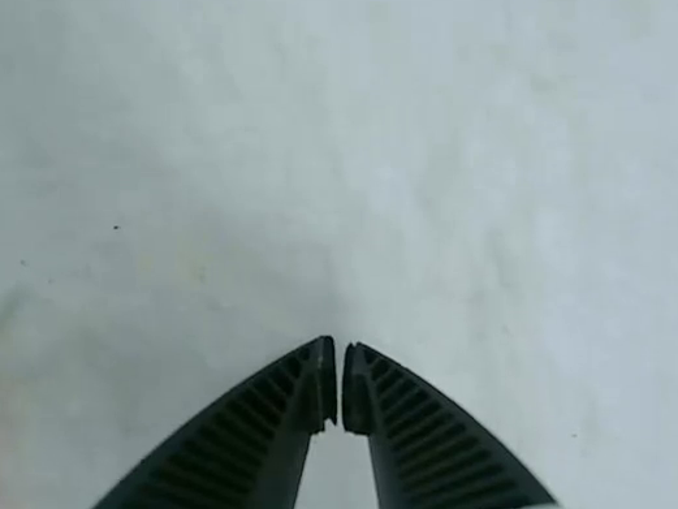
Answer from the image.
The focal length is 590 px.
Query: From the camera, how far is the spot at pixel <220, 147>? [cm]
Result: roughly 11.9 cm
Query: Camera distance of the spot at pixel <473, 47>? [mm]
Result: roughly 111 mm
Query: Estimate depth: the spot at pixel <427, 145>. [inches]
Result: roughly 4.6 in
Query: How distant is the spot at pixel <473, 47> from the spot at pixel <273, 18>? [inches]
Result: roughly 1.5 in
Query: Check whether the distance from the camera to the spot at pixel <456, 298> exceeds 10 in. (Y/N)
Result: N
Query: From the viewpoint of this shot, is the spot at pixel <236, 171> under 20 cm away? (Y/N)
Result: Y
